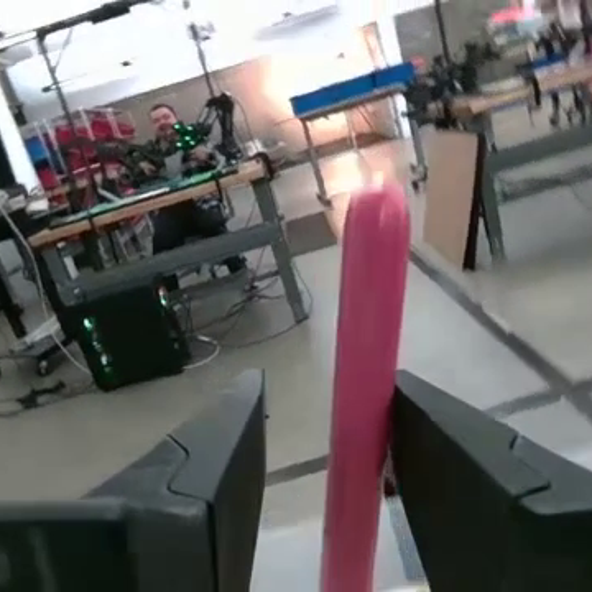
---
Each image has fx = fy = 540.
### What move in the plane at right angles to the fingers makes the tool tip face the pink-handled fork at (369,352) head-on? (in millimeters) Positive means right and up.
(+4, +16)

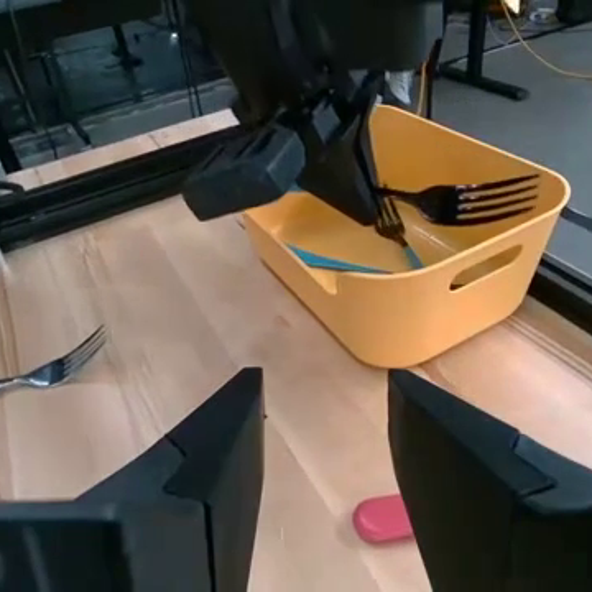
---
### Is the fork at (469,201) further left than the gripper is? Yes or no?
no

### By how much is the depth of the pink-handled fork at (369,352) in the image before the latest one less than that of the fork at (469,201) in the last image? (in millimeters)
253

